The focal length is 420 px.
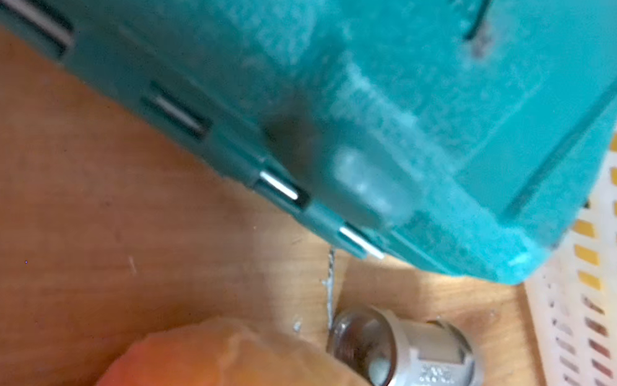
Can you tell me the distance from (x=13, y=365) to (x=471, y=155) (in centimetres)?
10.3

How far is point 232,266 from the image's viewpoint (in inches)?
4.67

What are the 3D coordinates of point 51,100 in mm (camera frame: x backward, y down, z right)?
(-78, -18, -53)

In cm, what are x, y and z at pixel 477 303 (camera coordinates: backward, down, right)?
(-19.7, 4.6, 7.0)

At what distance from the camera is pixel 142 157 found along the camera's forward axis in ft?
0.309

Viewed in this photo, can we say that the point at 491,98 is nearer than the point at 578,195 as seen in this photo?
Yes

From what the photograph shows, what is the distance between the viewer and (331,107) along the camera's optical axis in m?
0.062

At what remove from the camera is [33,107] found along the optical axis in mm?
76

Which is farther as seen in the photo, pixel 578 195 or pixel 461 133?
pixel 578 195

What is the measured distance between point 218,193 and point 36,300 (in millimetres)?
51

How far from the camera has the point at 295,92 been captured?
0.062 meters

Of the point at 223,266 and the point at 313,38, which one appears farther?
the point at 223,266

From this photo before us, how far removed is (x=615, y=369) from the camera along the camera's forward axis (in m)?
0.206

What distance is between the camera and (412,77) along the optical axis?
6.5 centimetres

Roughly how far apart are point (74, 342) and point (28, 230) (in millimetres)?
29

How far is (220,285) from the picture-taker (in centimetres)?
11.7

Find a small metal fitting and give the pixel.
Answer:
(409, 356)

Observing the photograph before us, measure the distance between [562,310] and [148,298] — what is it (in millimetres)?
190
